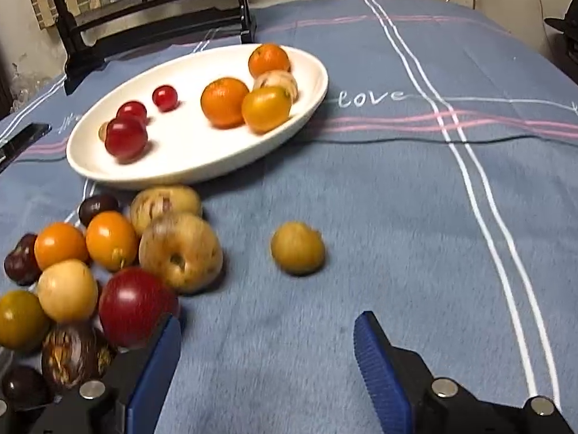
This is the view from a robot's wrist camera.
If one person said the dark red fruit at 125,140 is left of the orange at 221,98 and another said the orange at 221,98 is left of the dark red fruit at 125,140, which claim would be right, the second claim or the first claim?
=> The first claim
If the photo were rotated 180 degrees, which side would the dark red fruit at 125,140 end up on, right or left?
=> Right
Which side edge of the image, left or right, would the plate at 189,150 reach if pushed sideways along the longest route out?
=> Right
